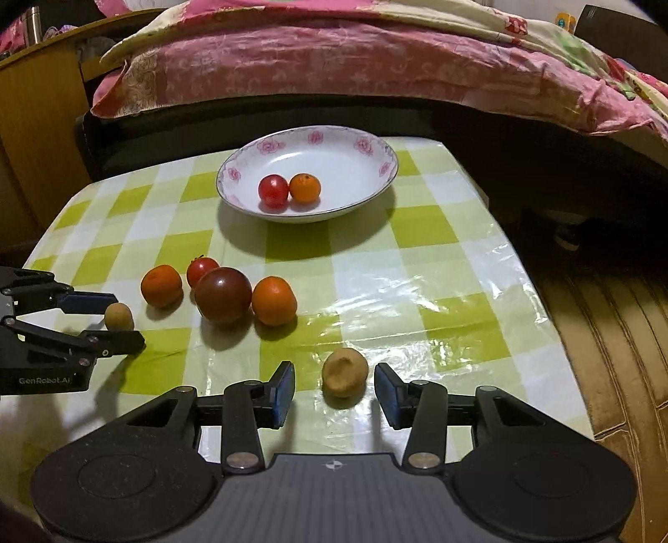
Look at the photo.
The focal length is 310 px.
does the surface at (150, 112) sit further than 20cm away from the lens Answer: Yes
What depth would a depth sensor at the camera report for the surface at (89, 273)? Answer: About 25.1cm
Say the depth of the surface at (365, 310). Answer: About 22.0cm
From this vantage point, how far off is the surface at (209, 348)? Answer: About 20.5cm
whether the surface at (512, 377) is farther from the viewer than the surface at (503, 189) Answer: No
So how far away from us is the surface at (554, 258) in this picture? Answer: About 63.5cm
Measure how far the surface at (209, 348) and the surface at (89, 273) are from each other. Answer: About 18.9cm
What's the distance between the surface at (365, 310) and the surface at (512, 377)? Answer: About 11.4cm
